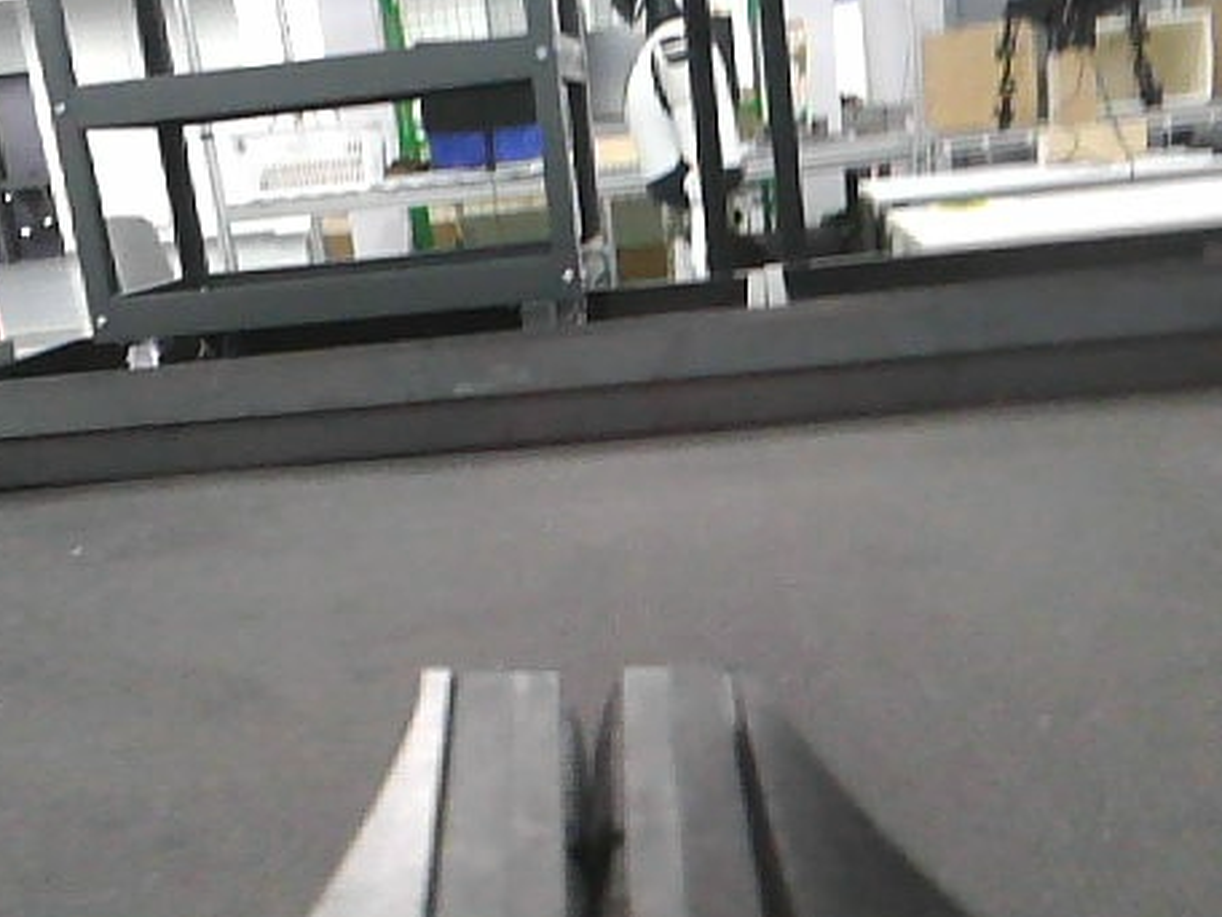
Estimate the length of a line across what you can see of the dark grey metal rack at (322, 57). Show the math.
True size ≈ 65.8 cm
Edges: (46, 73), (579, 44)
Apparent size = √((579 - 46)² + (73 - 44)²) = 534 px
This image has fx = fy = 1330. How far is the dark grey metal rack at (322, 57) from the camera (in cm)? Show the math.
Distance from the camera = focal length × true size / apparent size = 1330 × 65.8 / 534 = 163.9 cm
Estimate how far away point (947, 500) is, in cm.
76.0
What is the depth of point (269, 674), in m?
0.633
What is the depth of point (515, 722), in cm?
10.3
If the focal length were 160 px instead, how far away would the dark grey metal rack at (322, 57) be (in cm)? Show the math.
Distance from the camera = focal length × true size / apparent size = 160 × 65.8 / 534 = 19.7 cm
